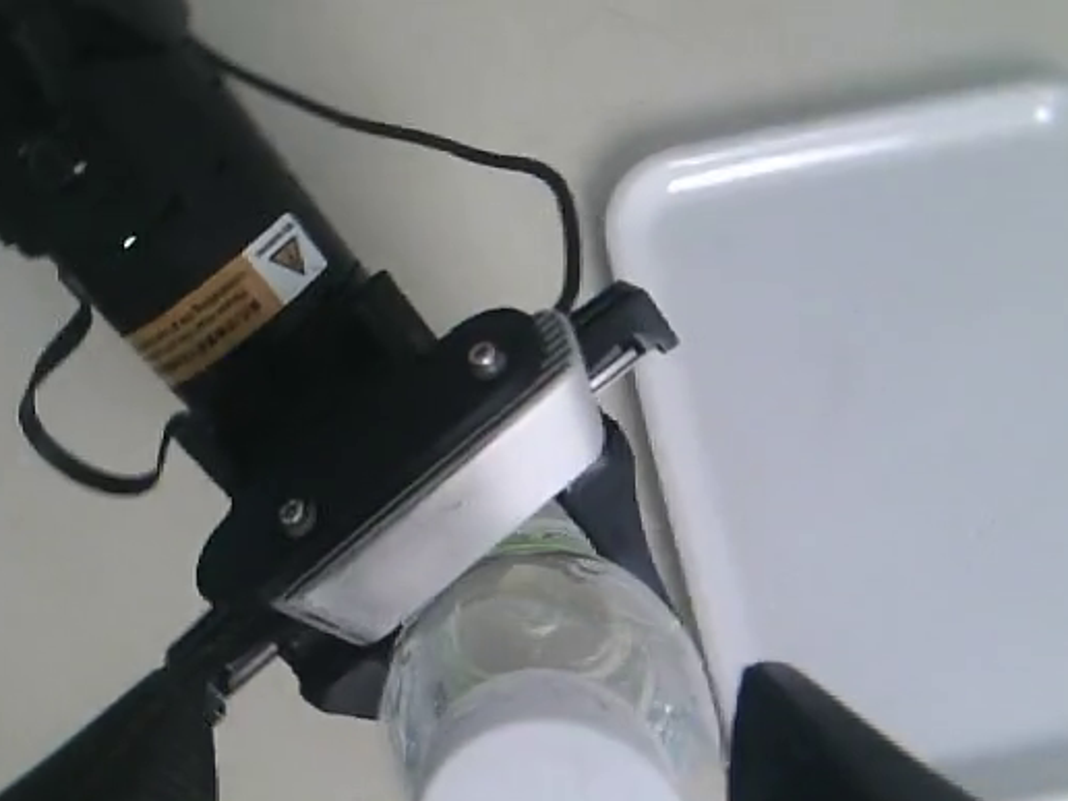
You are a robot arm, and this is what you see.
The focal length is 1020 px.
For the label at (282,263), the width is 0.015 m.
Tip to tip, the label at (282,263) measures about 0.047 m.
